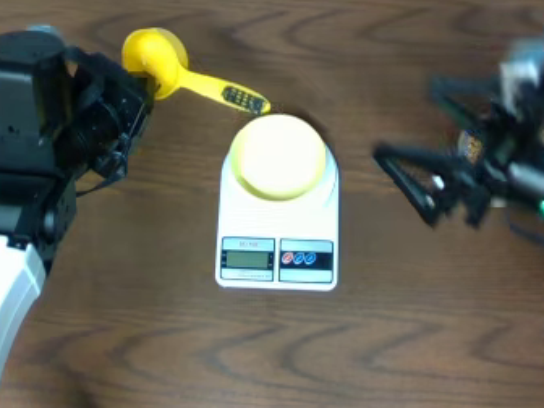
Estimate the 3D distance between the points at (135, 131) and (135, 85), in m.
0.050
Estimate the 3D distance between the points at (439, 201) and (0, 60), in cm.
34.1
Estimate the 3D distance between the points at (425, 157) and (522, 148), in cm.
7.4
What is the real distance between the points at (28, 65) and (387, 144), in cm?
27.6
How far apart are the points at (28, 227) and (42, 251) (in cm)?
3.1
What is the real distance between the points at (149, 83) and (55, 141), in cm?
16.3
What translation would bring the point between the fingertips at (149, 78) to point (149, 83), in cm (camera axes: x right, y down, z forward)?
0.2, 0.9, -1.8
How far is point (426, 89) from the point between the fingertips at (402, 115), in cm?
4.8
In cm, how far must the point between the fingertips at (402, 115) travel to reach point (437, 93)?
4.9
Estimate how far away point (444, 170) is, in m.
0.546
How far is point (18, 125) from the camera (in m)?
0.526
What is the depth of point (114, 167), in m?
0.679
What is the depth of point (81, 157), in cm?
59.6
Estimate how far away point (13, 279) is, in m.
0.483
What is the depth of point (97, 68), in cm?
62.2
